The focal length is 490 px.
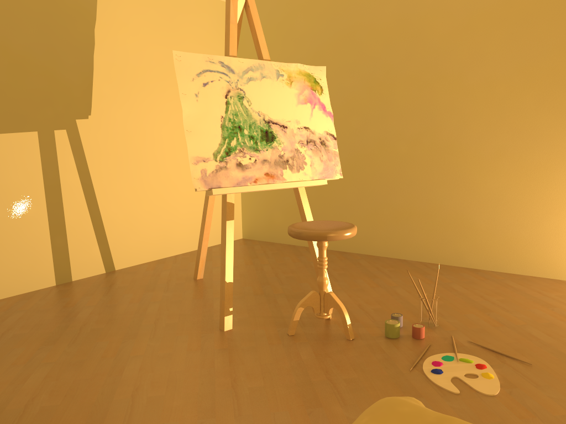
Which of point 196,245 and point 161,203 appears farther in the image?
point 196,245

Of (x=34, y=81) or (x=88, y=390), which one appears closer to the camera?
(x=88, y=390)

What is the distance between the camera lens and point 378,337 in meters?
2.43

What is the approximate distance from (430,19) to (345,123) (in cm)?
103

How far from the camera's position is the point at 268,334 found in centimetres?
250

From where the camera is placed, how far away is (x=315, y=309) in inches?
98.2

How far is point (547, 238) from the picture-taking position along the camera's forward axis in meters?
3.36

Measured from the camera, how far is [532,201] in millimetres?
3392

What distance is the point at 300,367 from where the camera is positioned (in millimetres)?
2123

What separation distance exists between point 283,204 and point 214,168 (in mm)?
2181

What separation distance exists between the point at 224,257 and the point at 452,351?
121 centimetres

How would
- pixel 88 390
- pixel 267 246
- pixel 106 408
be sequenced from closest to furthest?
pixel 106 408 < pixel 88 390 < pixel 267 246

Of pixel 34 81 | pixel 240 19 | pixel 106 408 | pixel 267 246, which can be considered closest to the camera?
pixel 106 408

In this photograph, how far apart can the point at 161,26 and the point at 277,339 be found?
2.88 m

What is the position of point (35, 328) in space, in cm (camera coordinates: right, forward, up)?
(-134, 265, -63)

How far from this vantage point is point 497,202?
3.53 m

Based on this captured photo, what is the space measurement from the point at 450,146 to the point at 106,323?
105 inches

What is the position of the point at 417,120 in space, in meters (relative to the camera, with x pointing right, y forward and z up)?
(1.04, 3.80, 0.71)

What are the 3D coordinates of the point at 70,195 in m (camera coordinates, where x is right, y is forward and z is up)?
(-1.52, 3.51, 0.12)

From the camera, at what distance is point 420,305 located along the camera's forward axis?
2.55 m

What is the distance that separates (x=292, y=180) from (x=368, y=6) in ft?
6.32

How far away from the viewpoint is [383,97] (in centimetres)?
395

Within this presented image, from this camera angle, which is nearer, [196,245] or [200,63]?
[200,63]
